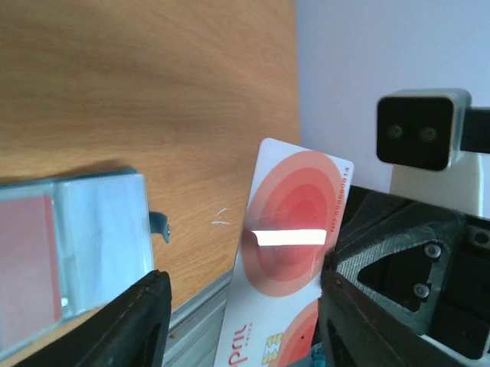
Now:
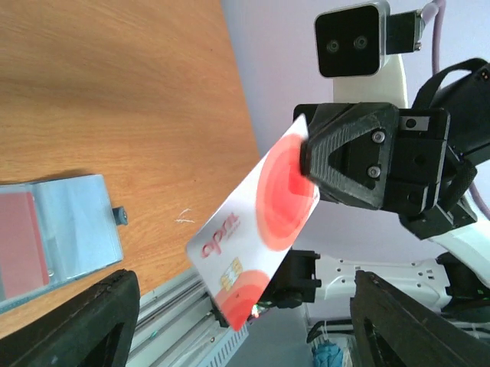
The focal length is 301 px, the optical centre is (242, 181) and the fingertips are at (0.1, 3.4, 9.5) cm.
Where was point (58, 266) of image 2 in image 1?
[75, 292]
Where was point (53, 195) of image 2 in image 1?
[80, 200]
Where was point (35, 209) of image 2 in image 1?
[53, 218]
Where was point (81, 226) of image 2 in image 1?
[109, 241]
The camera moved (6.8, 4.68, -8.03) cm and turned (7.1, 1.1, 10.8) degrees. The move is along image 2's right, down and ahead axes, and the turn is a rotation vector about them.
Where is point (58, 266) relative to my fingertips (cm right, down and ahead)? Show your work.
Same point in image 1: (75, 292)
Lens distortion: small
Without the rotation = (75, 292) rotated by (-7.1, -1.1, -10.8) degrees = (86, 371)
Parallax in y = 371 - 266 = 105 px
Pixels from centre = 371 - 181 = 190 px
Depth = (focal length * move down - pixels from centre * move ahead) / parallax = (301 * 4.68 - 190 * (-8.03)) / 105 = (1408.68 - (-1525.7)) / 105 = 2934.38 / 105 = 27.9 cm
Right of the camera: about -17.2 cm
Down from the camera: about 8.0 cm
Offset = (right, down, depth) - fingertips = (-17.2, 8.0, 27.9) - (0.1, 3.4, 9.5) = (-17.3, 4.6, 18.4) cm
Between the fingers? no
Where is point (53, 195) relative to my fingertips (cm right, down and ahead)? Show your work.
Same point in image 1: (80, 200)
Lens distortion: small
Without the rotation = (80, 200) rotated by (-7.1, -1.1, -10.8) degrees = (79, 270)
Parallax in y = 270 - 195 = 75 px
Pixels from centre = 270 - 181 = 89 px
Depth = (focal length * move down - pixels from centre * move ahead) / parallax = (301 * 4.68 - 89 * (-8.03)) / 75 = (1408.68 - (-714.67)) / 75 = 2123.35 / 75 = 28.3 cm
Right of the camera: about -18.0 cm
Down from the camera: about 1.3 cm
Offset = (right, down, depth) - fingertips = (-18.0, 1.3, 28.3) - (0.1, 3.4, 9.5) = (-18.1, -2.1, 18.8) cm
Between the fingers? no
